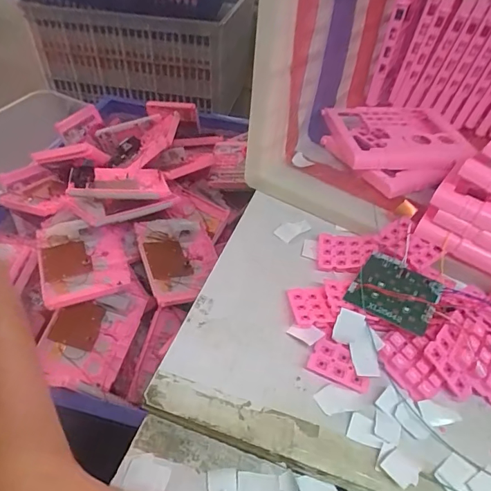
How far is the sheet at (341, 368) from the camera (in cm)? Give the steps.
Edge pixels: (309, 355), (369, 382)
Real span ≈ 5.4 cm
Span in pixels = √((369 - 309)² + (382 - 355)²) = 66 px
Focal length ≈ 440 px
Depth = focal length · real span / span in pixels = 440 · 5.4 / 66 = 36.0 cm
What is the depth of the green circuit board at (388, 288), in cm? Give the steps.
Edge pixels: (357, 273), (434, 311)
Real span ≈ 7.7 cm
Span in pixels = √((434 - 357)² + (311 - 273)²) = 86 px
Depth = focal length · real span / span in pixels = 440 · 7.7 / 86 = 39.4 cm
